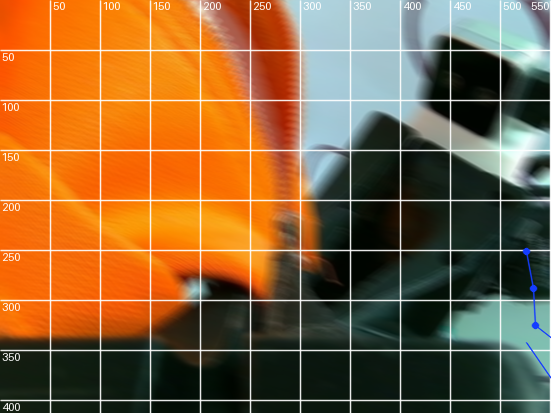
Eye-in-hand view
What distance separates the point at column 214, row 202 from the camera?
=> 108 mm
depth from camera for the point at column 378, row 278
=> 173 mm
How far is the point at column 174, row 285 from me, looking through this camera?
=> 91 mm
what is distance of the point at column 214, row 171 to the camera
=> 110 mm
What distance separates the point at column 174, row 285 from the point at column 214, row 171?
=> 30 mm
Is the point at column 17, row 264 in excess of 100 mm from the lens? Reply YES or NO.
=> NO
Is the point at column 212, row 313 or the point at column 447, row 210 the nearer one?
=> the point at column 212, row 313
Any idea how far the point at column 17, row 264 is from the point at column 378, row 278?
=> 124 mm
